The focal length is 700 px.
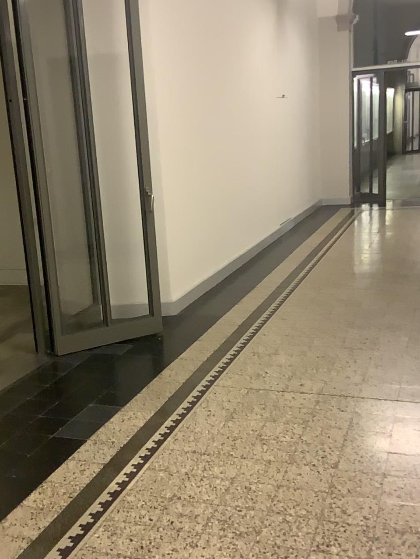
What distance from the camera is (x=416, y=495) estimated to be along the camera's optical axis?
2764mm

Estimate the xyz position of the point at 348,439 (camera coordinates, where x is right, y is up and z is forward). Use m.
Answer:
(0.64, -0.75, 3.26)

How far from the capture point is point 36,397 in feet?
12.9

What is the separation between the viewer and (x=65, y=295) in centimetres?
466

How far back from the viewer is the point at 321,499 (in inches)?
109

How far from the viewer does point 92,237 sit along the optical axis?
472 centimetres

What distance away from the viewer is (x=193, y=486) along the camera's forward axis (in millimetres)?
2927

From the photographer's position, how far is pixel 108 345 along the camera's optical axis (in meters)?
4.85

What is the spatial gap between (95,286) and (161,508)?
2.29 m

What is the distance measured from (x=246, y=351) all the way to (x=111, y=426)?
4.27 ft

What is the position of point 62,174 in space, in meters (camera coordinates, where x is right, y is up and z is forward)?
(-0.98, 0.70, 4.60)

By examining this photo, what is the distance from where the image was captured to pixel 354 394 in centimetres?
379

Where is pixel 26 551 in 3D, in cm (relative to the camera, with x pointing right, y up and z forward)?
(-66, -98, 249)

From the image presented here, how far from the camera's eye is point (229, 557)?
95.5 inches
